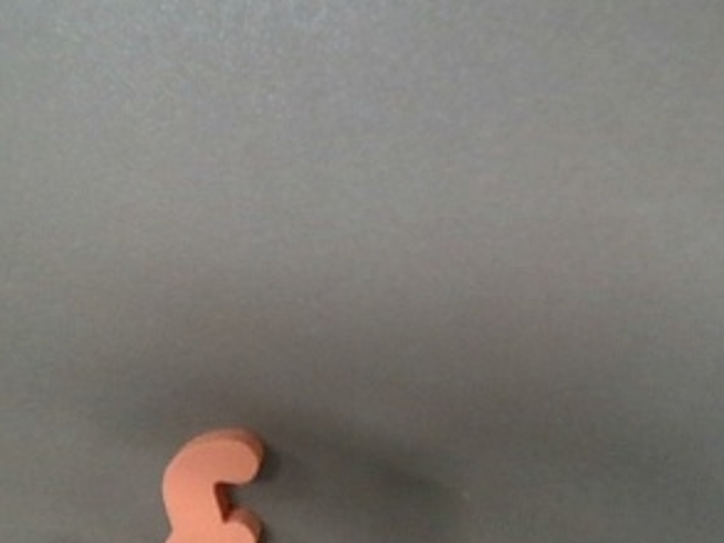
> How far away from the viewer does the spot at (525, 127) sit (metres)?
0.166
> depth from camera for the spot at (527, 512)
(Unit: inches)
6.9
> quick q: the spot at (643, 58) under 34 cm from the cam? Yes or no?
yes
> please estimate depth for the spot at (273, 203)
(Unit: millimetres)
169
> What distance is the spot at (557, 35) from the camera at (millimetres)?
164
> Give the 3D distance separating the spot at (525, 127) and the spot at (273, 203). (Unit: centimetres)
4.6
